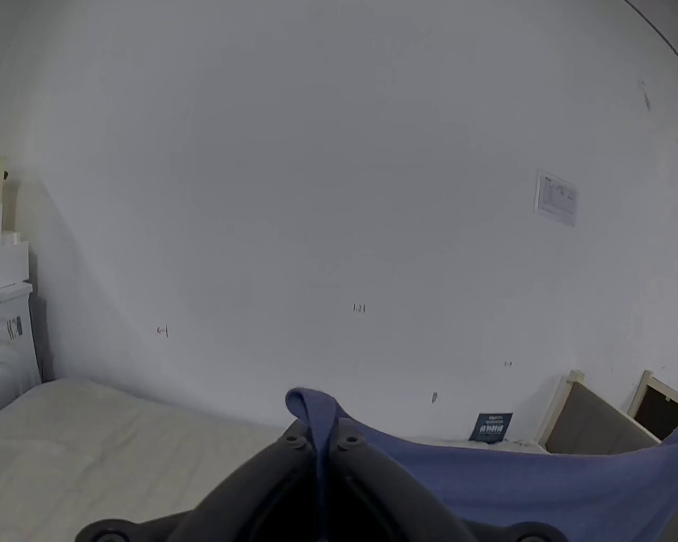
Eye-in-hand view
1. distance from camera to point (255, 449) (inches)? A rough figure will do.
31 in
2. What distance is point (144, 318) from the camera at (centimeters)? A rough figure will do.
89 cm
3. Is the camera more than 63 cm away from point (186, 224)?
yes
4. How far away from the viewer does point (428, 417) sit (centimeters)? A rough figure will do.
100 cm
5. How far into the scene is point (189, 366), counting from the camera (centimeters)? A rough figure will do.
92 cm
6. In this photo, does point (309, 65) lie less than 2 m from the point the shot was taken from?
yes
